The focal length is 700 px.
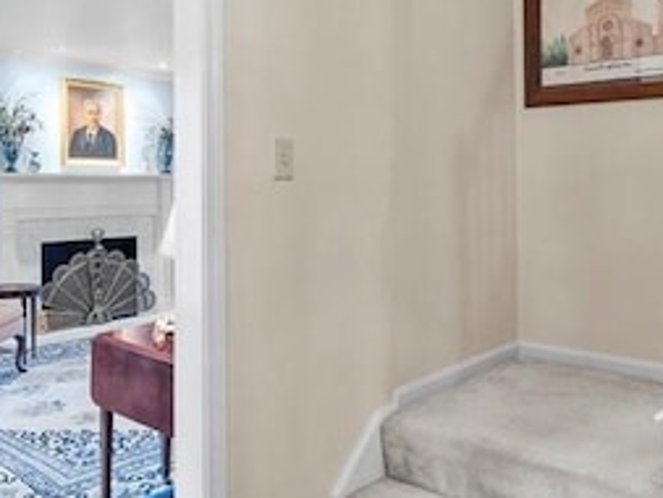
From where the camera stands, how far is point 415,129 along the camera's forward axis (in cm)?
240

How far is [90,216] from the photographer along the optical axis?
19.2 feet

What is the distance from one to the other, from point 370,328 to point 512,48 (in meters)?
1.42

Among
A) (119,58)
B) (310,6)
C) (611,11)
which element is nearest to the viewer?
(310,6)

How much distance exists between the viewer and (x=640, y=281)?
2738 mm

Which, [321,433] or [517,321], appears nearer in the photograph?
[321,433]

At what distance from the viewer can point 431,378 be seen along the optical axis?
254cm

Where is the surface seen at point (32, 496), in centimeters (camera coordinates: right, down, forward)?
(-115, 94, 271)

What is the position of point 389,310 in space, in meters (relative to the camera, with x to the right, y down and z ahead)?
(0.18, 0.19, 2.34)

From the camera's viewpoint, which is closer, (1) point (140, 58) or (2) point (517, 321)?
(2) point (517, 321)

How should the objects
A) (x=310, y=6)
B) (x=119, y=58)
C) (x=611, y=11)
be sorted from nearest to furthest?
(x=310, y=6)
(x=611, y=11)
(x=119, y=58)

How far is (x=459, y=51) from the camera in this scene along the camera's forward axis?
8.54 feet

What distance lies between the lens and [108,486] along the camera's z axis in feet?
8.59

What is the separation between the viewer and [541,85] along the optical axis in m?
2.89

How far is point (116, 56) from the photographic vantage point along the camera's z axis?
559 centimetres

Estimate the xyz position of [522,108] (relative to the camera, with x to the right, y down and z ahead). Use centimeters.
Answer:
(80, -61, 296)

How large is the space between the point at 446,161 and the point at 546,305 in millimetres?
834

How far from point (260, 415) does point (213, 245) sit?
510 millimetres

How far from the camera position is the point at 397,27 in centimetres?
229

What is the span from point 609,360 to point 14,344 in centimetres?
408

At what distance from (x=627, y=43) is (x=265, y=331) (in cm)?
182

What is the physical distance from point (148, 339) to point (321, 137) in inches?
39.7
